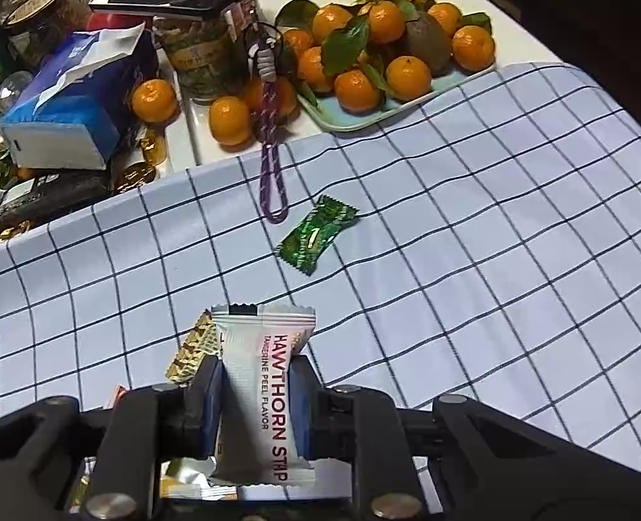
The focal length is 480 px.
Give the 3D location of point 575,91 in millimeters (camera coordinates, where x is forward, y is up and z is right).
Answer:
(377, 148, 234)

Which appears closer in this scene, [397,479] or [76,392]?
[397,479]

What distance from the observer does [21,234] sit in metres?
0.341

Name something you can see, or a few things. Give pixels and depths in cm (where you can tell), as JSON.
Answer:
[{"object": "purple lanyard", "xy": [272, 160], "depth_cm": 37.3}, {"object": "white hawthorn strip packet", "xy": [265, 394], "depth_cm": 12.4}, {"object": "green wrapped candy", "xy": [316, 234], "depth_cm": 33.1}, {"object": "gold patterned packet", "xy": [194, 353]}]

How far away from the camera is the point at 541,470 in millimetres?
63

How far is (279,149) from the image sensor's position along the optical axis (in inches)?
14.96

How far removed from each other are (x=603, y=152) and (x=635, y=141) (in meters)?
0.038

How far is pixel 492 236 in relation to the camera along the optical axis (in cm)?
32.2

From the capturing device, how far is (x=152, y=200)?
0.357 meters

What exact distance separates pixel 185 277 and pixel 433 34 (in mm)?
294

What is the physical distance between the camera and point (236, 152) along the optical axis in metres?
0.409

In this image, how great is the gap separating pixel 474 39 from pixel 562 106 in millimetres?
97

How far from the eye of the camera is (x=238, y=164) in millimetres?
371

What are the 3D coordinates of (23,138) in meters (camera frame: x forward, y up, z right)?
(0.359, 0.108, -0.258)

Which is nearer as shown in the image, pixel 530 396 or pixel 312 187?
pixel 530 396

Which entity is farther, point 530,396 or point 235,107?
point 235,107

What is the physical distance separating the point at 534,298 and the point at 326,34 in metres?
0.270

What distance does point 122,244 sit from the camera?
1.170 ft
